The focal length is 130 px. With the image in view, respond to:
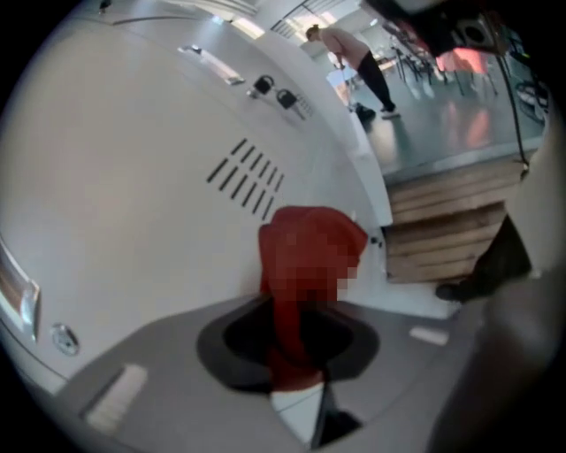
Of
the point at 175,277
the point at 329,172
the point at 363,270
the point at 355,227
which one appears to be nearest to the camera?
the point at 175,277

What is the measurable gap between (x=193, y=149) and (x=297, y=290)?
0.437 ft

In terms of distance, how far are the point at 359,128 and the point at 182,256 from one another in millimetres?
681

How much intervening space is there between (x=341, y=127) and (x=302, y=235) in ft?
1.671

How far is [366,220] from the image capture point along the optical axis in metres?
0.418

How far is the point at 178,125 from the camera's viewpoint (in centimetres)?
7.3

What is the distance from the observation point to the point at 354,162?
1.410 ft

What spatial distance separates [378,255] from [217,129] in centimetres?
67.7

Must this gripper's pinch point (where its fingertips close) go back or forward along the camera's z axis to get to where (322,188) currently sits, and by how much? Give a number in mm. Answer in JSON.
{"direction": "forward", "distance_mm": 104}

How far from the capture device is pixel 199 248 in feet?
0.256

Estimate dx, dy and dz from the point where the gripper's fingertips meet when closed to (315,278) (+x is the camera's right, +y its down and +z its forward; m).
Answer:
(0.017, -0.013, -0.011)

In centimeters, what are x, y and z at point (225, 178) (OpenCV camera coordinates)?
(-4.7, -3.9, 9.9)

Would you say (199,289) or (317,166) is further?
(317,166)

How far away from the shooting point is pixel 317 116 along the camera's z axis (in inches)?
11.63

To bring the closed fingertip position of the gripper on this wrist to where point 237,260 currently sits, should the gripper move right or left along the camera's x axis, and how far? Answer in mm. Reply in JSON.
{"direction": "left", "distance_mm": 43}

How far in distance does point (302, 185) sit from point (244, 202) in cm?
9.2

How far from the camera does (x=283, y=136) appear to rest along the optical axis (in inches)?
6.48

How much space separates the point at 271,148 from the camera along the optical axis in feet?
0.470

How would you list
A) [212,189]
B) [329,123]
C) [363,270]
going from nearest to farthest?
[212,189], [363,270], [329,123]

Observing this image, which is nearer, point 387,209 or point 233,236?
point 233,236

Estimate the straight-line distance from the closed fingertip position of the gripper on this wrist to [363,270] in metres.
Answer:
0.301

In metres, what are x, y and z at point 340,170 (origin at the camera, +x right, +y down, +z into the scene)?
(0.147, -0.146, 0.314)

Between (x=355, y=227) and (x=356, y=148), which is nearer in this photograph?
(x=355, y=227)

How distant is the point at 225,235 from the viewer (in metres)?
0.092

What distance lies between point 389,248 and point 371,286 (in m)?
0.535

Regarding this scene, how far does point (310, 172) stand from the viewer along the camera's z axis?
19.6 centimetres

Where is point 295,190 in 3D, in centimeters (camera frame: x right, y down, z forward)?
(1.5, -4.4, 16.1)
